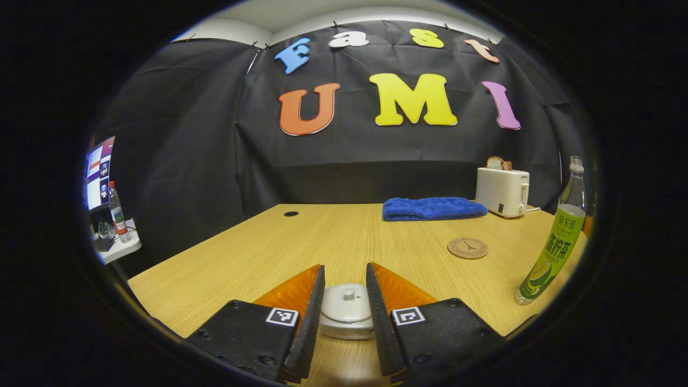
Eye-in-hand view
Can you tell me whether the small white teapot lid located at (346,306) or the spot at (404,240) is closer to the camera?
The nearer one is the small white teapot lid located at (346,306).

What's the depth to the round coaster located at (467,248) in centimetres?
Looks like 23.5 centimetres.

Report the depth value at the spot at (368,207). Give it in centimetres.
Maybe 58.2 centimetres.

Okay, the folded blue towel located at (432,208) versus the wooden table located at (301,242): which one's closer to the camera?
The wooden table is in front.

